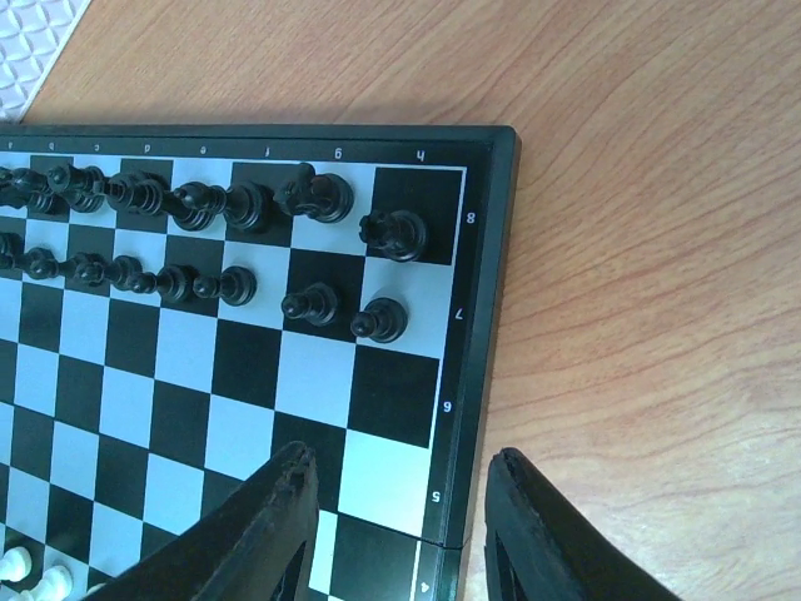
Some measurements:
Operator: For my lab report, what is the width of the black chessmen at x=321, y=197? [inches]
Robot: I'd estimate 0.6 inches.
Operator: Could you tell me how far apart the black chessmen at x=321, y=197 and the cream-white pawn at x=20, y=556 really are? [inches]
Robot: Best guess: 9.6 inches.
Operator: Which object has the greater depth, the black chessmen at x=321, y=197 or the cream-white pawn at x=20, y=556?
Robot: the cream-white pawn
